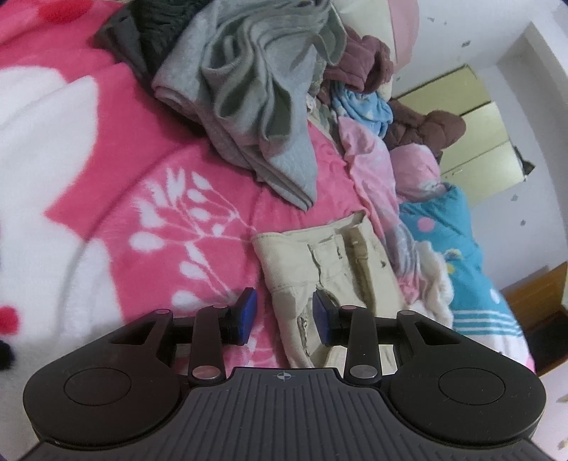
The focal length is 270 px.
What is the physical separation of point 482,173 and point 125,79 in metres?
2.248

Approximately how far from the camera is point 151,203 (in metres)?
0.118

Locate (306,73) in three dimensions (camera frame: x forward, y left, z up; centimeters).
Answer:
(31.7, -2.9, 21.8)

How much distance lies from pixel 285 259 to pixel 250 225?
0.037m

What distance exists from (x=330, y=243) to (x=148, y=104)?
0.765 feet

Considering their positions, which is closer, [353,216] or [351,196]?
[353,216]

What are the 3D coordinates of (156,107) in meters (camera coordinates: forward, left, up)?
(0.149, 0.086, 0.084)

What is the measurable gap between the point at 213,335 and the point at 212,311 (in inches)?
0.74

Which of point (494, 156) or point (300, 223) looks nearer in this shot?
point (300, 223)

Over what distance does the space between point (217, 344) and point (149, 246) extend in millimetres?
63

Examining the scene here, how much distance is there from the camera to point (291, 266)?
19.0 centimetres

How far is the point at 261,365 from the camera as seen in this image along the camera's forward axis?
0.142 metres

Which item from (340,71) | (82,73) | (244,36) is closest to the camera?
(82,73)

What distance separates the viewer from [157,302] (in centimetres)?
10.7

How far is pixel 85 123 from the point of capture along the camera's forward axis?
9.5 centimetres

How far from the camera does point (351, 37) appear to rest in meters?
0.509

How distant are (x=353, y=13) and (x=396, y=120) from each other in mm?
438

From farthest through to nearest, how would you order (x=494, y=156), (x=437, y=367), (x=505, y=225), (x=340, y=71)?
(x=505, y=225), (x=494, y=156), (x=340, y=71), (x=437, y=367)

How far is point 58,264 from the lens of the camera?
0.071 m

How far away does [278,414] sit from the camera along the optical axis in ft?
0.153

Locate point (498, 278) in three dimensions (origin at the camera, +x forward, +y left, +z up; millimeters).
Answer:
(1959, -2090, -442)

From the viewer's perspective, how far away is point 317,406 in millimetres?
49

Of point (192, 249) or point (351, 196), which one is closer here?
point (192, 249)
